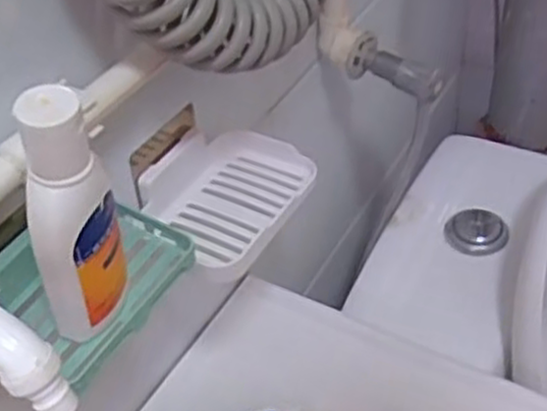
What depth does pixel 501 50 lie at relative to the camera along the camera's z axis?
107.0cm

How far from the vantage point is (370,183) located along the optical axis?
1.021 meters

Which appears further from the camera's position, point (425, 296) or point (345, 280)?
point (345, 280)

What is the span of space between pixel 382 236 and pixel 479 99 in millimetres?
660

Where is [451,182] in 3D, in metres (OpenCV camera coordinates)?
(0.237, -0.031, 1.018)

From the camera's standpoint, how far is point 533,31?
1.031 m

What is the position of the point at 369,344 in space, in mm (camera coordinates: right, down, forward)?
(90, 130, 714)

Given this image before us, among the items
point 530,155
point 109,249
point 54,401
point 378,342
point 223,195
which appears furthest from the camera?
point 530,155

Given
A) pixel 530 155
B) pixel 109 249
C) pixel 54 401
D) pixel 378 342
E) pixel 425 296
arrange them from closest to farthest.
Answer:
pixel 54 401
pixel 109 249
pixel 378 342
pixel 425 296
pixel 530 155

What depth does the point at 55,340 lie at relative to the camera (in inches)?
17.58

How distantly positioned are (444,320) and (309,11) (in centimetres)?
39.7

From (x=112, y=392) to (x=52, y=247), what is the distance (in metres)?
0.297

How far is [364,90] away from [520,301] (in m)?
0.291

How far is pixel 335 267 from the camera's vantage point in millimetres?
1061

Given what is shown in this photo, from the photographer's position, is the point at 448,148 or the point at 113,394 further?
the point at 448,148

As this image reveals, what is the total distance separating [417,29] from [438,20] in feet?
0.128

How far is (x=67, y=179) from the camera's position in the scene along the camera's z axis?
1.205 feet

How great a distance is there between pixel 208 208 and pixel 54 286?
199 mm

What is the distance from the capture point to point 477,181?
39.86 inches

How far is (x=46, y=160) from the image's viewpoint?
361mm

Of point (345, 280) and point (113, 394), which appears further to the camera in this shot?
point (345, 280)

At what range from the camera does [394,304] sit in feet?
2.650

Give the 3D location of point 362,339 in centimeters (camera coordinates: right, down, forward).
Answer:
(8.4, 12.6, 72.0)
